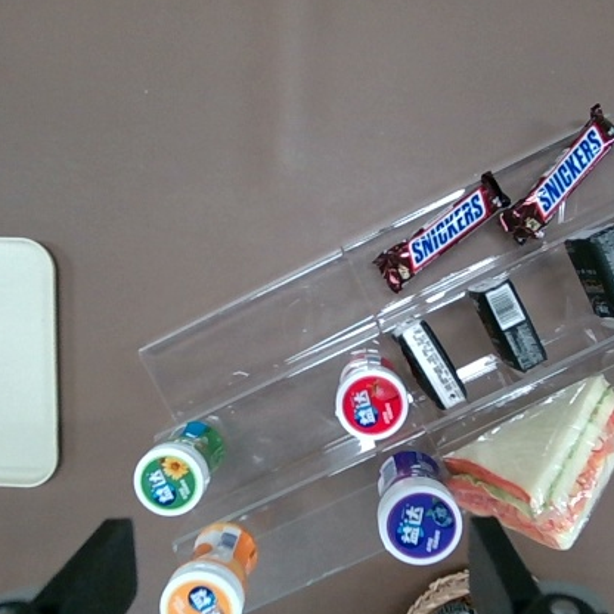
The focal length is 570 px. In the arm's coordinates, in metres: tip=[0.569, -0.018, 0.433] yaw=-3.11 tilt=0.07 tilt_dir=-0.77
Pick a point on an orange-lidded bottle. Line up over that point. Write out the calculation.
Orange-lidded bottle: at (204, 598)
Going straight down, the gripper lands at: (352, 353)
Error right in the picture ≈ -0.097 m
Error up in the picture ≈ -0.143 m
Picture right, in the arm's axes = (cos(yaw), sin(yaw)) = (cos(-3.11), sin(-3.11)) = (-1.000, -0.032)
Picture up, in the arm's axes = (-sin(yaw), cos(yaw)) = (0.032, -1.000)
Move = error right × picture right + error up × picture up = -0.097 × (-1.000, -0.032) + (-0.143) × (0.032, -1.000) = (0.092, 0.146) m
New position = tip + move = (0.569, -0.018) + (0.092, 0.146) = (0.661, 0.128) m
Length of the move = √(0.092² + 0.146²) = 0.173 m
Lined up before the move (within 0.02 m)? 0.173 ≥ 0.02, so no
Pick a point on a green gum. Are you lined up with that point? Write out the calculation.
Green gum: at (174, 473)
Going straight down, the gripper lands at: (352, 353)
Error right in the picture ≈ -0.136 m
Error up in the picture ≈ -0.079 m
Picture right, in the arm's axes = (cos(yaw), sin(yaw)) = (cos(-3.11), sin(-3.11)) = (-1.000, -0.032)
Picture up, in the arm's axes = (-sin(yaw), cos(yaw)) = (0.032, -1.000)
Move = error right × picture right + error up × picture up = -0.136 × (-1.000, -0.032) + (-0.079) × (0.032, -1.000) = (0.133, 0.083) m
New position = tip + move = (0.569, -0.018) + (0.133, 0.083) = (0.702, 0.065) m
Length of the move = √(0.133² + 0.083²) = 0.157 m
Lined up (within 0.02 m)? 0.157 ≥ 0.02, so no
